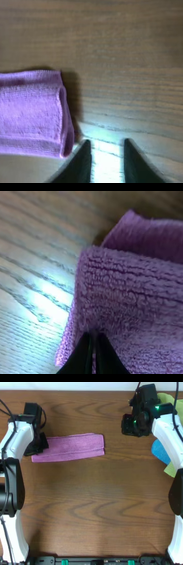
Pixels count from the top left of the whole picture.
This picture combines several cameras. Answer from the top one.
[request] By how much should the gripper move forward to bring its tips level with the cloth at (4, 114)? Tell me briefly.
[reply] Around 133 millimeters forward.
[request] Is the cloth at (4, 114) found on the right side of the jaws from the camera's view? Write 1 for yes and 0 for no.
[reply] 0
